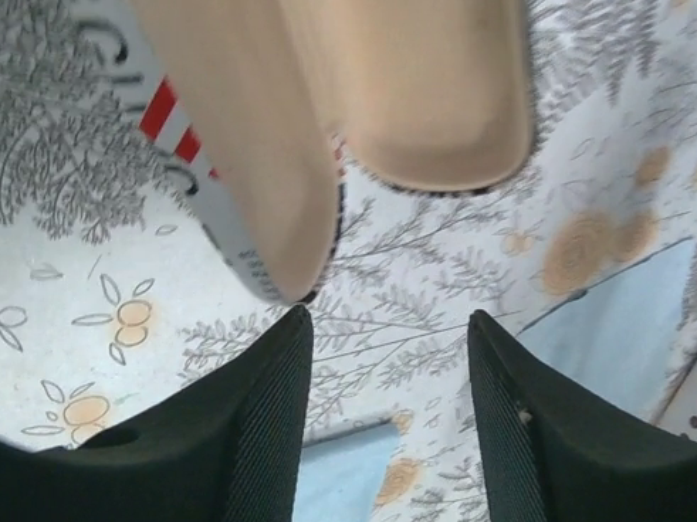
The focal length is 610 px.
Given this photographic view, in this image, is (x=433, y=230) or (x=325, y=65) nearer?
(x=325, y=65)

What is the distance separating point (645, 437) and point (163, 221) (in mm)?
143

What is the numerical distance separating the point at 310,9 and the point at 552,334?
208mm

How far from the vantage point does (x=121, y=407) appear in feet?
0.67

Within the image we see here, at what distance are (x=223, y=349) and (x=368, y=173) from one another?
0.253 ft

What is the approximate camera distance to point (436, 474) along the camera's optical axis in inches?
12.47

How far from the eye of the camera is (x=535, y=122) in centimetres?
22.9

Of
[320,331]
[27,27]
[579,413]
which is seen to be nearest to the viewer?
[579,413]

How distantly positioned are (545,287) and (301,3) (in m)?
0.18

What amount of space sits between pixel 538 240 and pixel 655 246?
0.307 feet

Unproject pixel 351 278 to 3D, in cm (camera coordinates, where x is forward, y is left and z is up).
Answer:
(22.3, -0.1, -0.6)

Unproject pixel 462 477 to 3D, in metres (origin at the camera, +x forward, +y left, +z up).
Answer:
(0.331, -0.062, -0.118)

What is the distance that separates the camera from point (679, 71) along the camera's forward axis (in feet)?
0.83

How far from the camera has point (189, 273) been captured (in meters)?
0.19

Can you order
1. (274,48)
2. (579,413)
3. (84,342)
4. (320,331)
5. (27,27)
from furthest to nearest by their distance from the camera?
(320,331)
(84,342)
(274,48)
(27,27)
(579,413)

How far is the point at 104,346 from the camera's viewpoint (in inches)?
7.51

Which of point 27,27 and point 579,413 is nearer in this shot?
point 579,413

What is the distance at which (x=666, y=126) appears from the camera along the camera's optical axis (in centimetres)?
26.8

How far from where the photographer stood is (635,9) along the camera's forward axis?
0.22 metres

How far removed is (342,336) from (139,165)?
102 millimetres

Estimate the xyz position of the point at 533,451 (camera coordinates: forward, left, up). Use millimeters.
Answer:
(74, -23, -23)

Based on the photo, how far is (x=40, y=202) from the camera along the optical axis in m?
0.16

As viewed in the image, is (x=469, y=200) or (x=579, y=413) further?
(x=469, y=200)
